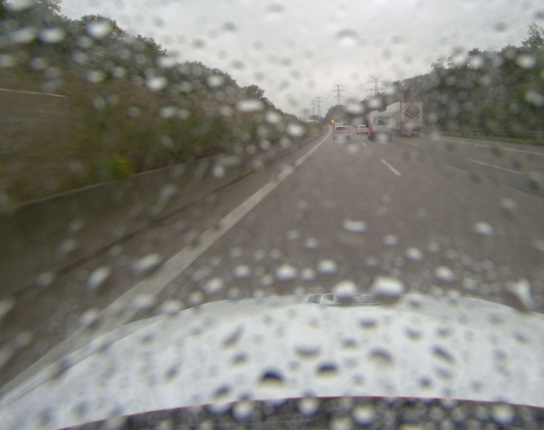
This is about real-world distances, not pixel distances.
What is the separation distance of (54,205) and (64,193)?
0.40 m

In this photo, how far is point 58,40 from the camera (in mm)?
70306

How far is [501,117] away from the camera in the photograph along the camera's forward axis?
3973 cm

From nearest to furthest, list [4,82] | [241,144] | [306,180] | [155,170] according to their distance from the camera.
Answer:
[4,82] → [155,170] → [306,180] → [241,144]

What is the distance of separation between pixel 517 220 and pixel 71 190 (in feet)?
20.4

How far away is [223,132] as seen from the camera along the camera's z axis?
11887mm

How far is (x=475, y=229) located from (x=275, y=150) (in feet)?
49.1

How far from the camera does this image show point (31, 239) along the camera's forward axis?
5.05m

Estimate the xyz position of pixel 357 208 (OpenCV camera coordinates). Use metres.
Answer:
(1.59, -0.12, 8.23)

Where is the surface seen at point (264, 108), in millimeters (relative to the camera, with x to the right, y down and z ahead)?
(-240, -4385, 18668)

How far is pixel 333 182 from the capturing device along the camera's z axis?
40.3 feet

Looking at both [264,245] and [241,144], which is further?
[241,144]

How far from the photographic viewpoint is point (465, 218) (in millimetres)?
6919

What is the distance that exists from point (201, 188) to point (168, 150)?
54.0 inches

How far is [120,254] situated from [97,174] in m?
1.39

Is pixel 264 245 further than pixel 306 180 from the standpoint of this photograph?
No

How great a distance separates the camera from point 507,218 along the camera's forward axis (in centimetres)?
691

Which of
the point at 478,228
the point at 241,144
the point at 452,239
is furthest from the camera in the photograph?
the point at 241,144

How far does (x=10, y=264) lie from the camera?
4773mm

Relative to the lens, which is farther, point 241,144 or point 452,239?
point 241,144

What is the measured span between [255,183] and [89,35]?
7542 cm

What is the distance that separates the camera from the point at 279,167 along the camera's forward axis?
1681 centimetres

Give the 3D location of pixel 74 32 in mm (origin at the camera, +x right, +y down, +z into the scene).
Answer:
(-31809, -29585, 74972)
